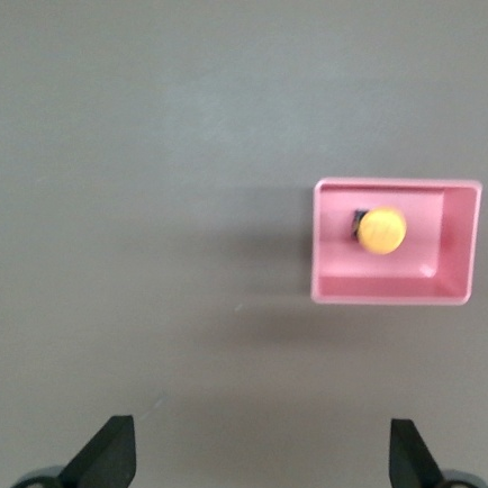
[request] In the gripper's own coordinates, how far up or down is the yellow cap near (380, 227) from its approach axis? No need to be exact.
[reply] 0.07 m up
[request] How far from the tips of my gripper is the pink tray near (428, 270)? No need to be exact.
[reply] ~0.34 m
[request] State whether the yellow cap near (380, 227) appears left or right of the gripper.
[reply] Right
